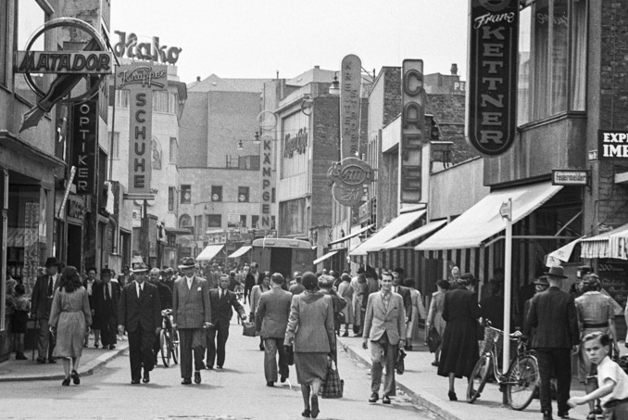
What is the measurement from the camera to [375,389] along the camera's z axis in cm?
1682

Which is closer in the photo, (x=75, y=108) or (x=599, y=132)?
(x=599, y=132)

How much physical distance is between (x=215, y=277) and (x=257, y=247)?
1075 centimetres

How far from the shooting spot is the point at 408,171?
35.8m

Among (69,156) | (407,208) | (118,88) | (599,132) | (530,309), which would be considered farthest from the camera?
(118,88)

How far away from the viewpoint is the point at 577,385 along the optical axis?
18.8 meters

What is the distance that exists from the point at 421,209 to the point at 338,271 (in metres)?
28.7

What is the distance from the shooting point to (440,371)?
1669cm

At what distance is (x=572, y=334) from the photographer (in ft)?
48.4

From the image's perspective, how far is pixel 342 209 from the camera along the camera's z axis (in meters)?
70.8

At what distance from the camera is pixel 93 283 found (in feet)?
91.0

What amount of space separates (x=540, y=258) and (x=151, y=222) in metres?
50.8

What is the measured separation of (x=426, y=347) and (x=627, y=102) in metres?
10.9

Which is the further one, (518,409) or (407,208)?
(407,208)

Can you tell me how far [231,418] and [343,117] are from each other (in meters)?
42.3

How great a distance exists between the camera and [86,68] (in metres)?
22.1

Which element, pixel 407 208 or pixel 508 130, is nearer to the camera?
pixel 508 130

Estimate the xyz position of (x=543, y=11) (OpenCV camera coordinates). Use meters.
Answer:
(4.29, -3.71, 23.12)

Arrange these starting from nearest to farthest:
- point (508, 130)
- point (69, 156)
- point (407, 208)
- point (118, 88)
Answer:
1. point (508, 130)
2. point (69, 156)
3. point (407, 208)
4. point (118, 88)

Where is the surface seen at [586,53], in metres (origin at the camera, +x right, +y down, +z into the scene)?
(4.54, -2.61, 20.58)

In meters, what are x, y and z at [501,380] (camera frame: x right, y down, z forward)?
(2.44, 2.22, 16.14)

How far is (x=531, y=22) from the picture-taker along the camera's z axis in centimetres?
2357

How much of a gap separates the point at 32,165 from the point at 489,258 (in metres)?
10.8
